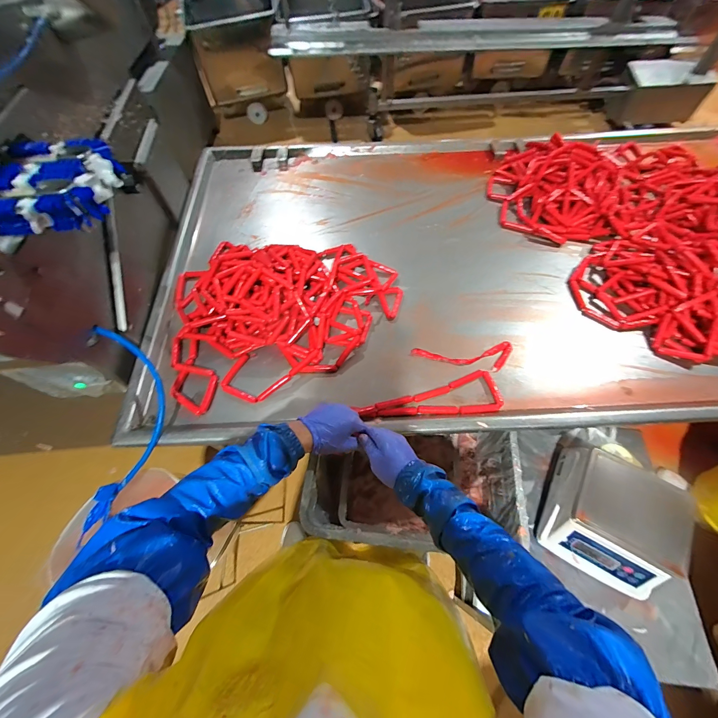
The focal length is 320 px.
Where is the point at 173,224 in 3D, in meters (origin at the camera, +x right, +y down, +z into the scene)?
(-0.609, -0.439, 1.057)

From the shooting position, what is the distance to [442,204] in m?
1.16

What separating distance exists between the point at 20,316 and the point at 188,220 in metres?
0.65

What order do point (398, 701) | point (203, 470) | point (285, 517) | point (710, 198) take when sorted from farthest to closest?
point (285, 517) → point (710, 198) → point (203, 470) → point (398, 701)

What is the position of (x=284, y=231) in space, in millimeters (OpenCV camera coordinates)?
(-249, -426, 1082)

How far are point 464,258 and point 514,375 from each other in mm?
401

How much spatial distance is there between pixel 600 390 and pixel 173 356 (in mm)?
1076

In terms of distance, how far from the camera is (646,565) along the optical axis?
65.9 cm

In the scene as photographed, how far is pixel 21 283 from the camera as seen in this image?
1.850ft

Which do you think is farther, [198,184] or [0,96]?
[198,184]

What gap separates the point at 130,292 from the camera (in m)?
0.82

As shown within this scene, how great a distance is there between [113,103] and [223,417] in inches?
33.74

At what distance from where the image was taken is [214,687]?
0.784ft

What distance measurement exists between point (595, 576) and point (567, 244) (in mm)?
941

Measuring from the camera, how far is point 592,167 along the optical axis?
1.07 metres

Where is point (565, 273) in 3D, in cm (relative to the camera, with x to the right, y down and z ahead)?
(61.7, -25.5, 96.4)

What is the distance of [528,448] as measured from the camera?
885 millimetres

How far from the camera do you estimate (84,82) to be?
0.74 metres

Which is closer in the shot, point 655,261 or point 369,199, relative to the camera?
point 655,261

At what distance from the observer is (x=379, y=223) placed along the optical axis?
44.55 inches

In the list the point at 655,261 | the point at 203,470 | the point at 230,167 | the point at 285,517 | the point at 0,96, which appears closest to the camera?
the point at 203,470

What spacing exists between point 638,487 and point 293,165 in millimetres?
1444

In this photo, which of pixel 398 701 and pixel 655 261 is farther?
pixel 655 261
